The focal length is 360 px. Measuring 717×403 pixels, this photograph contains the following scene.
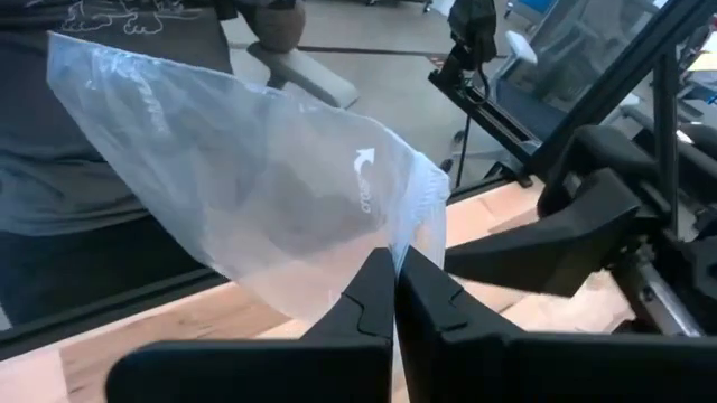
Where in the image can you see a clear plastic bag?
(258, 191)

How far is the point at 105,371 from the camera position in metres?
0.230

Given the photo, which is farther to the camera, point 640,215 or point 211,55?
point 211,55

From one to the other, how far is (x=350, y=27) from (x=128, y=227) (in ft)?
10.218

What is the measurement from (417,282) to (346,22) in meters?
3.558

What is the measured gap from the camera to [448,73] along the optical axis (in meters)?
0.694

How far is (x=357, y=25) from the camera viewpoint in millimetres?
3295

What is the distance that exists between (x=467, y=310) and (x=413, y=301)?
1.3 cm

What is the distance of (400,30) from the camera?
3570mm

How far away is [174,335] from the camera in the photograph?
0.258 metres

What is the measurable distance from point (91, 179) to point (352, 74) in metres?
2.315

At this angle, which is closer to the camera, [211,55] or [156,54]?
[156,54]

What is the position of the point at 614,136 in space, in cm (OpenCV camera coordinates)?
(13.0, -3.3, 18.2)

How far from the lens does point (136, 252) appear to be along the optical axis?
502 millimetres

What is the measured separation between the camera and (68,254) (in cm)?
48.3

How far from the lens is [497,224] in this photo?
478 mm

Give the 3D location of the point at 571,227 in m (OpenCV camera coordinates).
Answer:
(0.089, 0.011, 0.150)

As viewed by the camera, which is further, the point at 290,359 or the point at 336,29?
the point at 336,29
